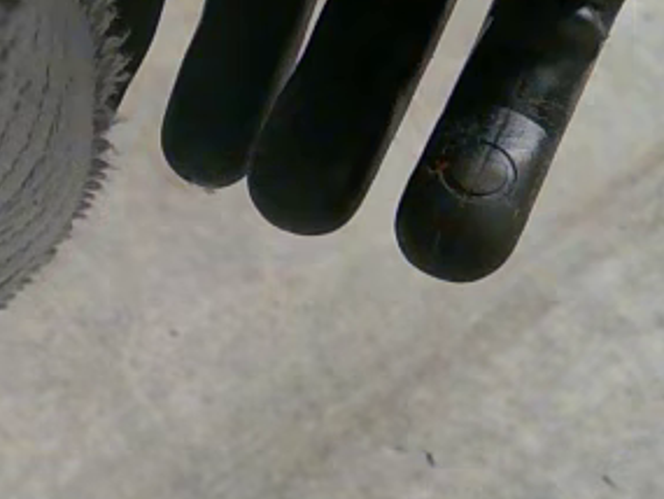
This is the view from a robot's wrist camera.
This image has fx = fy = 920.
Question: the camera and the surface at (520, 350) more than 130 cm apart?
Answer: no

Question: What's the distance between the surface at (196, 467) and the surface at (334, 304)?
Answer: 17.6 cm

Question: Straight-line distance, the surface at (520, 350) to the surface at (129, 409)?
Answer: 32.2 cm

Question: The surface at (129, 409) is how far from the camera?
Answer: 77.1 cm

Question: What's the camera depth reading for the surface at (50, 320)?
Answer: 81.6 cm

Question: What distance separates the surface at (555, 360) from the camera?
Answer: 73.1 cm

